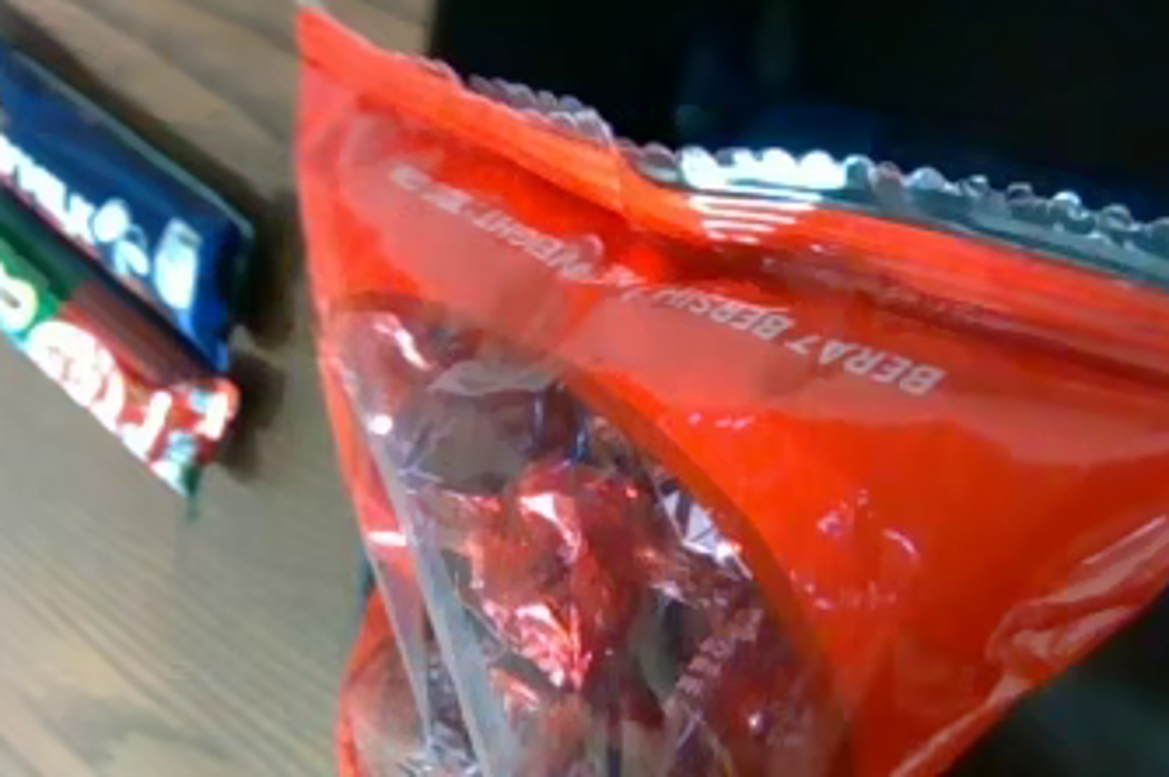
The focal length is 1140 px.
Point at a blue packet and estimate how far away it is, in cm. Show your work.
Pixel: (134, 211)
Endpoints: (41, 216), (117, 124)
Span in the image = sqrt((117 - 41)^2 + (216 - 124)^2) = 119 px
True span ≈ 3.0 cm
Depth = focal length * true span / span in the image = 1140 * 3.0 / 119 = 28.7 cm
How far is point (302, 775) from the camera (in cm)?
32.0
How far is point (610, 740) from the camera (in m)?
0.081
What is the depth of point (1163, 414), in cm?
8.2
